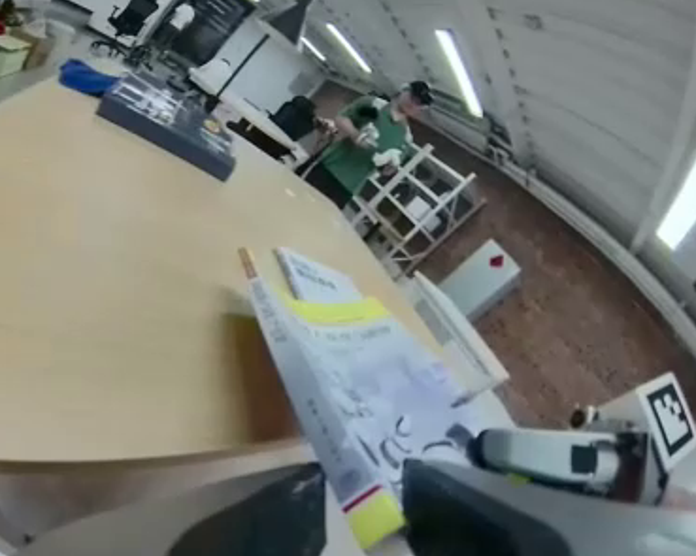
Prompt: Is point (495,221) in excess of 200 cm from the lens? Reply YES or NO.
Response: YES

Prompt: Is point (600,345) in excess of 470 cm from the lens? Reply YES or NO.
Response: NO

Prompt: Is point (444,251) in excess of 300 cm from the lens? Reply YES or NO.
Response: YES

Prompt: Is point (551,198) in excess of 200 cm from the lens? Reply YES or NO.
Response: YES

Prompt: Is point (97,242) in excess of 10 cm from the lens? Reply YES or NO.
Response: YES

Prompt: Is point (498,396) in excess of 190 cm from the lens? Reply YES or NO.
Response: YES

